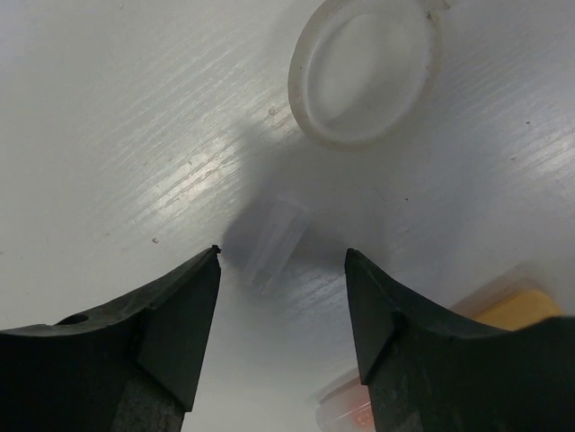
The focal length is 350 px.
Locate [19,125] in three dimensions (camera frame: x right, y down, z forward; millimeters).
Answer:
(-116, -37, 146)

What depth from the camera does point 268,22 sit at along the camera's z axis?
12.6cm

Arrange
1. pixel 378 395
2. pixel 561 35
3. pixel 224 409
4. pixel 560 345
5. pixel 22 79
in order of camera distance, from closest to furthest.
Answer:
pixel 560 345 < pixel 378 395 < pixel 561 35 < pixel 22 79 < pixel 224 409

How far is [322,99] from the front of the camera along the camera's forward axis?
0.132m

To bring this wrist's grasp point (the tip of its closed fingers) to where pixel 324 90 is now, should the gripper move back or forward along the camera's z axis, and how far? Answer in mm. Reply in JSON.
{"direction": "back", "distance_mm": 18}

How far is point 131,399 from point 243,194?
0.088m

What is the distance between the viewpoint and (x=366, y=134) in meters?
0.133

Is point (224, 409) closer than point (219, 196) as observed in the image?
No

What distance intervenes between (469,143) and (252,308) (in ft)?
0.376

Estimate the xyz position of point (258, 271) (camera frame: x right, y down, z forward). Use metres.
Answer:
(-0.016, 0.026, 0.157)

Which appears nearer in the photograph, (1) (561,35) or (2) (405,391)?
(2) (405,391)

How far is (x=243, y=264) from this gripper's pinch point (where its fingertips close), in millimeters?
19

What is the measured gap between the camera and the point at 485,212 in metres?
0.140

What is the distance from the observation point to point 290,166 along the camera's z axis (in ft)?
0.463

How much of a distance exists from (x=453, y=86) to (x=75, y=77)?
14.5 centimetres

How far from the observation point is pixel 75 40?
13.4 centimetres

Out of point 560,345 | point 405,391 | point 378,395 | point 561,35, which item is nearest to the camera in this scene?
point 560,345

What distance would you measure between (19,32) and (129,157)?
61 millimetres

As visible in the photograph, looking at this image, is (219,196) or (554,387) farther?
(219,196)

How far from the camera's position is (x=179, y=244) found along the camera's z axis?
0.512ft

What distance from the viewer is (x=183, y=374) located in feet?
0.337

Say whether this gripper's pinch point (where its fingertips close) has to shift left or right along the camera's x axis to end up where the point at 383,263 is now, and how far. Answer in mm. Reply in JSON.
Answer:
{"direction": "right", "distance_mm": 43}

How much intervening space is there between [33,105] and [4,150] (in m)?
0.026

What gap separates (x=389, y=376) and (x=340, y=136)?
86 millimetres

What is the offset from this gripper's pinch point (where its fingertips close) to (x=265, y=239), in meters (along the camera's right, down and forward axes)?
(-0.007, -0.008, 0.003)

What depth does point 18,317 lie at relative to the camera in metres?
0.177

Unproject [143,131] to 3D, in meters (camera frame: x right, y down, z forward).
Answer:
(-0.062, -0.033, 0.142)
